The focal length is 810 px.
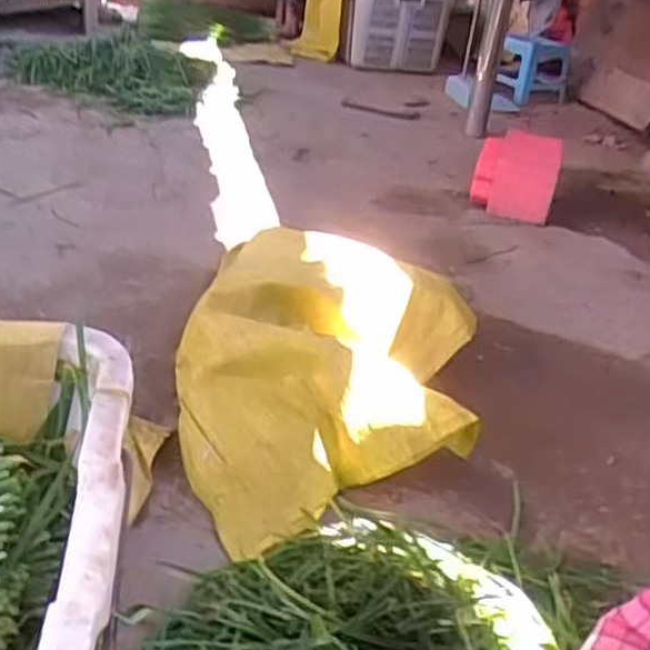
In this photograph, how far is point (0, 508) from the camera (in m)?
0.576

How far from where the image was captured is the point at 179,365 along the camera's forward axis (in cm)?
113.6

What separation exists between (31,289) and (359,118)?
1.208 meters

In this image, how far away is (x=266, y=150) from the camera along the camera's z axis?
2058mm

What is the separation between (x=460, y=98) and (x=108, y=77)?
1.062m

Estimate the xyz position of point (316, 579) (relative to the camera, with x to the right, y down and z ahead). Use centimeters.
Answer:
(-0.9, 26.1, 83.8)

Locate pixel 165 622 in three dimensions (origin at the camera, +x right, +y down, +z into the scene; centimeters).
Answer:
(-16.6, 30.8, 84.2)

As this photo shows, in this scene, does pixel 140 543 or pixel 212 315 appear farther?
pixel 212 315

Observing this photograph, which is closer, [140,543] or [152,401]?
[140,543]

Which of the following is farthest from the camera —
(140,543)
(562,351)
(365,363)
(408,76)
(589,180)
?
(408,76)

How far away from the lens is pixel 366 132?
7.162 ft

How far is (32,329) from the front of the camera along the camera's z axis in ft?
2.128

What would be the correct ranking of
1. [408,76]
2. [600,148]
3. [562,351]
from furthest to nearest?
1. [408,76]
2. [600,148]
3. [562,351]

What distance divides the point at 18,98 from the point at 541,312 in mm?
1610

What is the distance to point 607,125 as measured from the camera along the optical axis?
2.529 meters

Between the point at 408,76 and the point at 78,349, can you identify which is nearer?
the point at 78,349

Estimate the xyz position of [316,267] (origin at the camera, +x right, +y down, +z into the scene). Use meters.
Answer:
(-0.014, -0.090, 1.260)

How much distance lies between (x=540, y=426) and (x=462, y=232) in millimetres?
647

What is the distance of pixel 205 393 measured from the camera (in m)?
1.065

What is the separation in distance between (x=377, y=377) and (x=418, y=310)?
0.551 feet

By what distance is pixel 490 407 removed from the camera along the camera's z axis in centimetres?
125.0

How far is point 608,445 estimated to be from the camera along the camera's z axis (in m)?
1.227

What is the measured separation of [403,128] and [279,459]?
139.5cm
